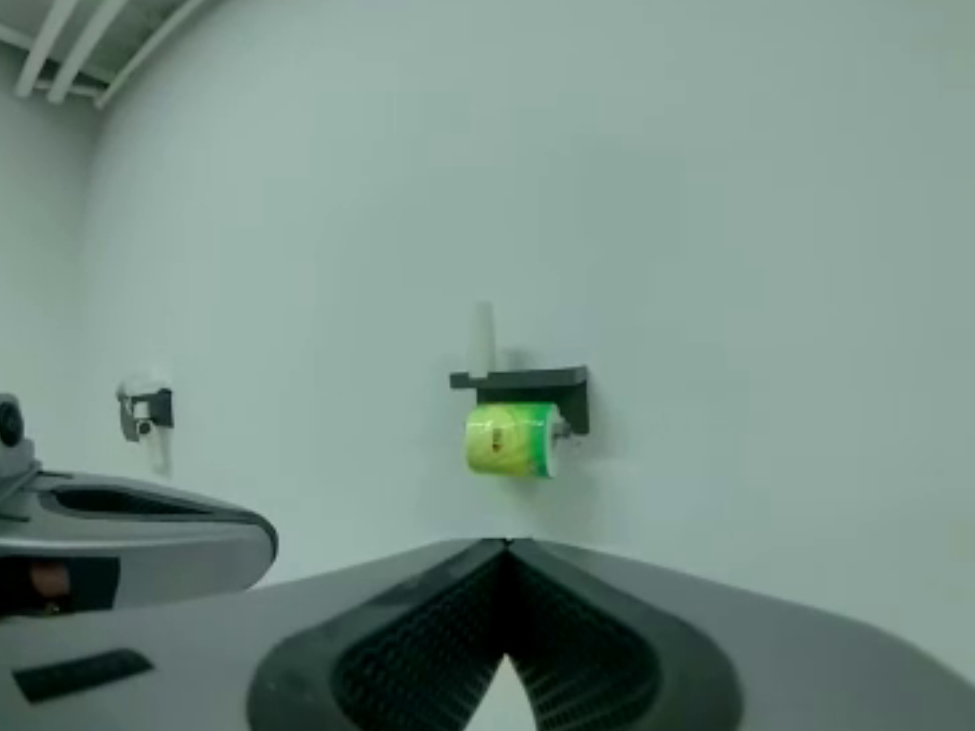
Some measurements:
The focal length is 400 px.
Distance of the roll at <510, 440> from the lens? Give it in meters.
0.477 meters.
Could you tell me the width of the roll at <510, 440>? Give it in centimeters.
11.7 centimeters.
